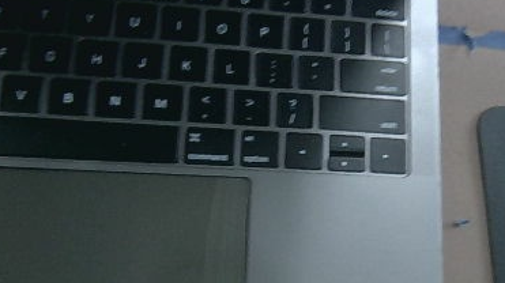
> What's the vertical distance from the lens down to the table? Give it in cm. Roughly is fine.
27
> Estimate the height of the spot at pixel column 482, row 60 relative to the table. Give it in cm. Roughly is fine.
0
